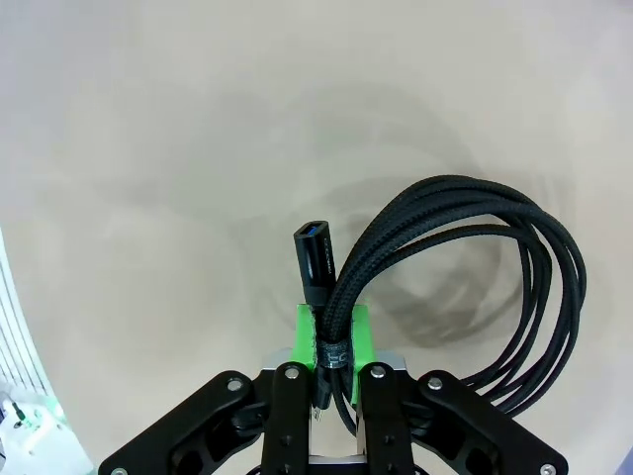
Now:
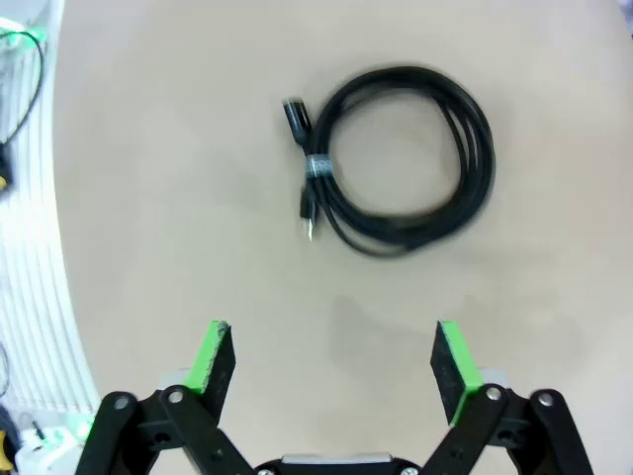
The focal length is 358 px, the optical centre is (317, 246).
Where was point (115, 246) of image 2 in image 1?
[72, 318]
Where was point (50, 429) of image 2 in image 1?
[30, 407]
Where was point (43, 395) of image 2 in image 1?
[20, 374]
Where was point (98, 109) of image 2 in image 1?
[36, 149]
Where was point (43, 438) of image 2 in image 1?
[22, 418]
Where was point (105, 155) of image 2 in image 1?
[49, 214]
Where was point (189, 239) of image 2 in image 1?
[152, 333]
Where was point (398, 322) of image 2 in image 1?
hidden
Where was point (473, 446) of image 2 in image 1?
on the gripper
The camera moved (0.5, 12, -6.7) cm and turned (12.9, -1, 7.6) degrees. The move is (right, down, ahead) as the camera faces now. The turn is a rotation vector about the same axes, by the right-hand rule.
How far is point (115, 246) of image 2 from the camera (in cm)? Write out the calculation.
Match in image 1: (72, 318)
Lens distortion: too large to triangulate
Depth ≈ 26.2 cm
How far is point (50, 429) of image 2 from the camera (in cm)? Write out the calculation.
Match in image 1: (30, 407)
Lens distortion: too large to triangulate
Depth ≈ 41.3 cm
